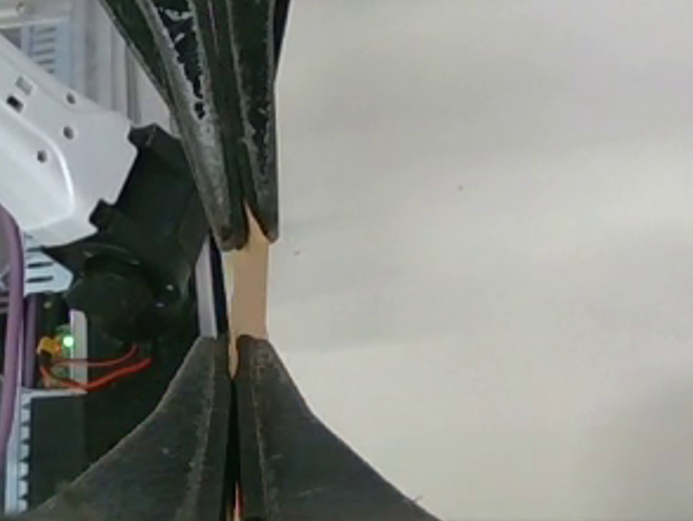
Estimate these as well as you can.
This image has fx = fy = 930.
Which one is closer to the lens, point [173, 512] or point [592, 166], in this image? Point [173, 512]
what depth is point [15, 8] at 69 centimetres
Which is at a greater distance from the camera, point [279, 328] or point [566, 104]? Point [566, 104]
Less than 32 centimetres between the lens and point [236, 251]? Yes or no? Yes
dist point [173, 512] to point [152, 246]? 38 centimetres
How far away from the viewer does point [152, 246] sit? 45 centimetres
